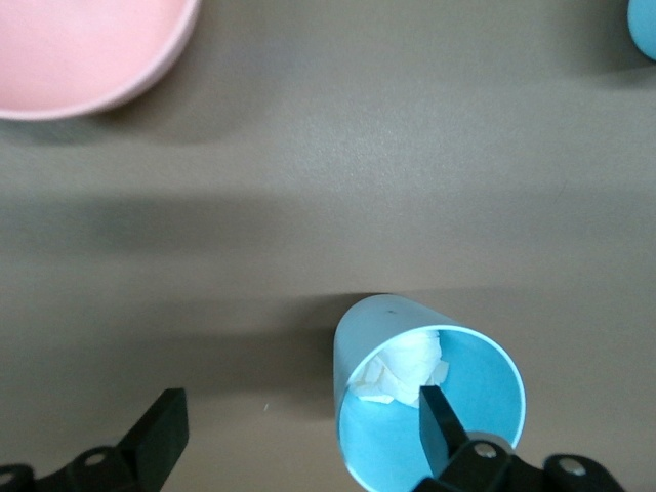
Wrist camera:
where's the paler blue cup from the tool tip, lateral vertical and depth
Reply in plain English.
It's 35 mm to the right, 36 mm down and 14 mm forward.
